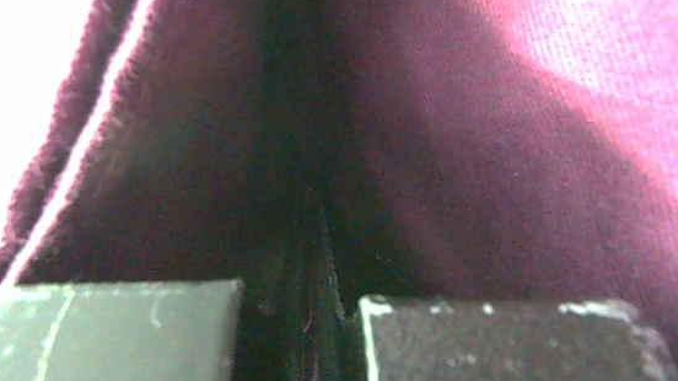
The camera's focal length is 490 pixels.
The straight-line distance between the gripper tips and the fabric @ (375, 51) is 2.7in.
